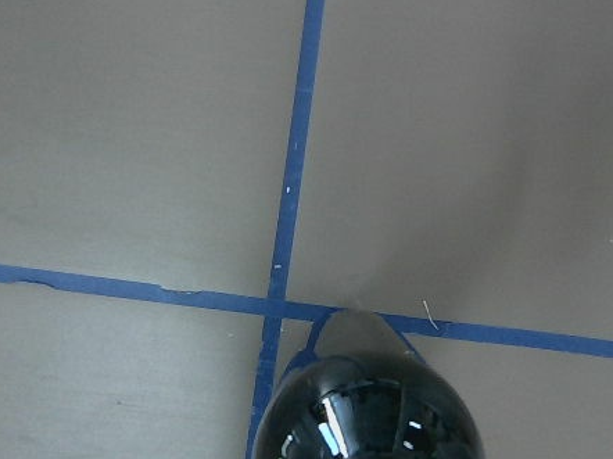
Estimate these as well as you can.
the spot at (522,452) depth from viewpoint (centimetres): 36.6
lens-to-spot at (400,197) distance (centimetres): 35.8
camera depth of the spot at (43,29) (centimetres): 35.2
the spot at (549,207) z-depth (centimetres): 35.8
